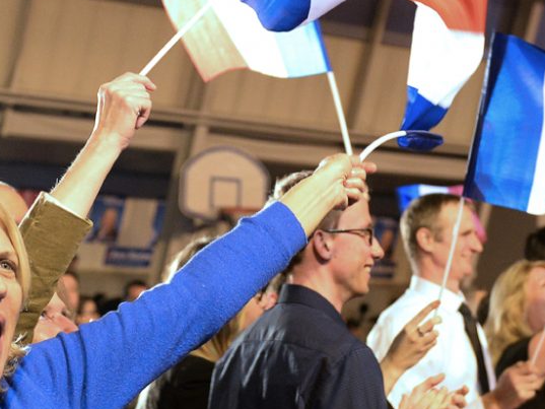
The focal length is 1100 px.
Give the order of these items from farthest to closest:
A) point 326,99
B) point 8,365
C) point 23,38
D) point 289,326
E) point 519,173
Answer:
point 326,99 > point 23,38 > point 519,173 > point 289,326 > point 8,365

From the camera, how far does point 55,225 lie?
1897 mm

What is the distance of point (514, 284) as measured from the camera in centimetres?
443

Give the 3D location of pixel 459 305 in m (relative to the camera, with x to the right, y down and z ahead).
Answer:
(0.59, 0.32, 3.50)

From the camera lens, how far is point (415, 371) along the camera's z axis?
3302mm

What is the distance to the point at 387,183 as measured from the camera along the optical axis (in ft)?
34.4

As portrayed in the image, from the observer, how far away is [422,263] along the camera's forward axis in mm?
3639

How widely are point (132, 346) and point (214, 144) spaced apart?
737 centimetres

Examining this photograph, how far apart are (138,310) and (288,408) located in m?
0.86

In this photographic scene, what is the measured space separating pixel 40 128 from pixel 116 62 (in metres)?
0.81

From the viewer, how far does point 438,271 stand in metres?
3.62

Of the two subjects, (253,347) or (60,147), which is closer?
(253,347)

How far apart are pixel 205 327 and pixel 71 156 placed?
7139 mm

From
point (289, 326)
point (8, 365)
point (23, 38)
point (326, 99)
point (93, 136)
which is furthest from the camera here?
point (326, 99)

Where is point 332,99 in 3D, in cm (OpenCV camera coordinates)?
(51, -89, 940)

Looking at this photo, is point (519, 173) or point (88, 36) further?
point (88, 36)

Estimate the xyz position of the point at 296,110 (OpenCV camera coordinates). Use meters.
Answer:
(0.21, -0.81, 9.43)

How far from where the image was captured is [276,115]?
935 cm

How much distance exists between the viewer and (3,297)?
154 cm

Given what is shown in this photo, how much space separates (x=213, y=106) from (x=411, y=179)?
2.32 meters

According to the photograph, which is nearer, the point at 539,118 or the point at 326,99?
the point at 539,118

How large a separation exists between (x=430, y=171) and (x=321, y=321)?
7.82 meters

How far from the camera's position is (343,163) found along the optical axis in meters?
1.97
